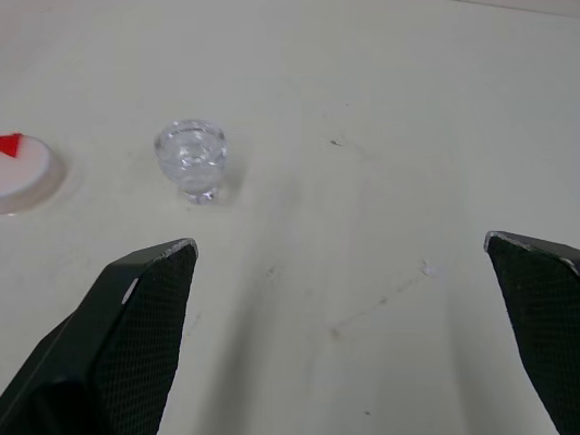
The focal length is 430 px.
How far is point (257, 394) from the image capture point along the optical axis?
0.140 m

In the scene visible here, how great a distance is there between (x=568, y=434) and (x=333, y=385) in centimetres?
8.1

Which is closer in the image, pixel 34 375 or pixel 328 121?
pixel 34 375

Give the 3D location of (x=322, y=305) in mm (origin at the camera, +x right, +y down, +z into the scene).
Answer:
(12, 33, 162)

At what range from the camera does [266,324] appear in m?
0.156

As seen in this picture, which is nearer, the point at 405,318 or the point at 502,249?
the point at 502,249

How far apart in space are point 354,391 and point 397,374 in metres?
0.016

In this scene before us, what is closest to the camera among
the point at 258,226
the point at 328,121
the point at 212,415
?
the point at 212,415

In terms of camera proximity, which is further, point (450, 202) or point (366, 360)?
point (450, 202)

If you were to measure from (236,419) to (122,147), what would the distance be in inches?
5.43

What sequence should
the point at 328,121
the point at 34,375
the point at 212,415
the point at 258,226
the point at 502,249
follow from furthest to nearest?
the point at 328,121, the point at 258,226, the point at 212,415, the point at 502,249, the point at 34,375

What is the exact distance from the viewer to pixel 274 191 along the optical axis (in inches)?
7.74

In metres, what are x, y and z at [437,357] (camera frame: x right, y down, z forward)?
(0.052, 0.049, 0.149)

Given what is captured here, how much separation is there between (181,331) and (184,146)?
0.370 feet

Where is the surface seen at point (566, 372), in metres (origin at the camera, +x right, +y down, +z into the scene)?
(0.048, 0.027, 0.071)

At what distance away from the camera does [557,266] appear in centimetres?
7.3

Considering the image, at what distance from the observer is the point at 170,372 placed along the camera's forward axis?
0.085m

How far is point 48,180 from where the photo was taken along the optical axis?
18.8 centimetres

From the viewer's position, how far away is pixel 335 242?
0.594ft

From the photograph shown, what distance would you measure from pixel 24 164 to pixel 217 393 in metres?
0.130

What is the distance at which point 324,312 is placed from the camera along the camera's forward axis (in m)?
0.161

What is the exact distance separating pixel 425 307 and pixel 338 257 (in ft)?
0.129

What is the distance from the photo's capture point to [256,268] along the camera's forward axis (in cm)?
17.1
